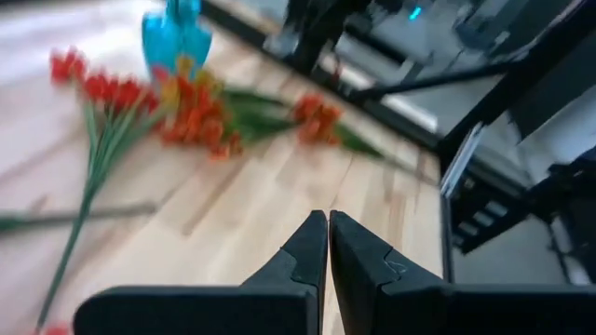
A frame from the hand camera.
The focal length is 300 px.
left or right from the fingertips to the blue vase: left
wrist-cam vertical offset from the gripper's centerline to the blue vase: 85mm up
